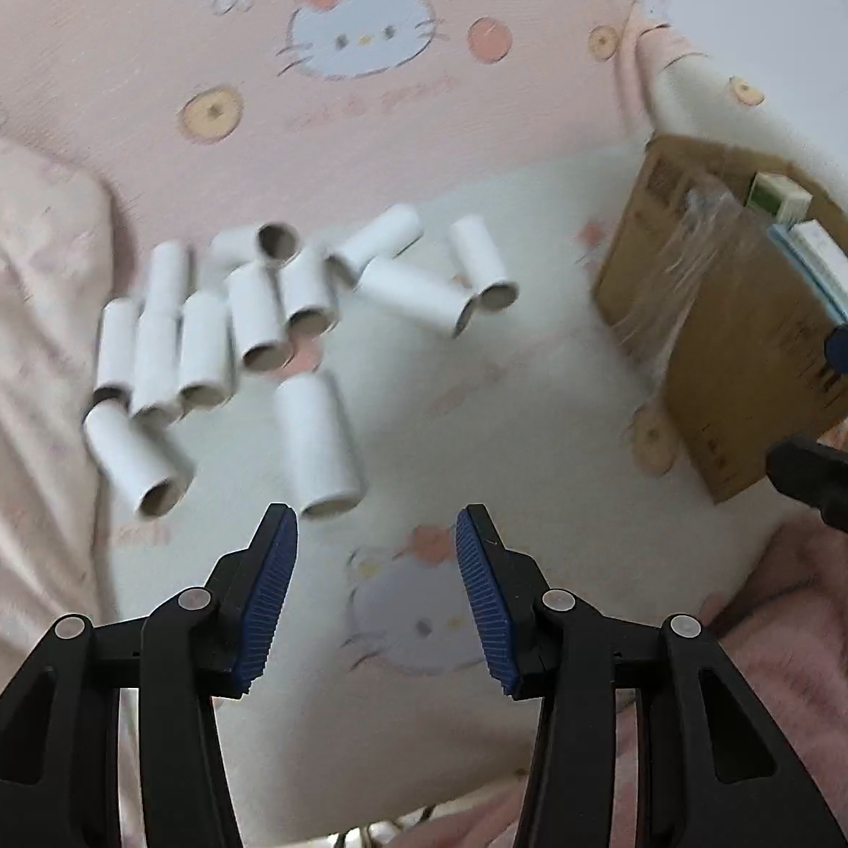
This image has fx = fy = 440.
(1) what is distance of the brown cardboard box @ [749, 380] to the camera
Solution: 24.4 centimetres
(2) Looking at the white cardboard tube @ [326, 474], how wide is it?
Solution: 5.5 centimetres
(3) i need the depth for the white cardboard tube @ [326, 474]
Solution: 32.1 centimetres
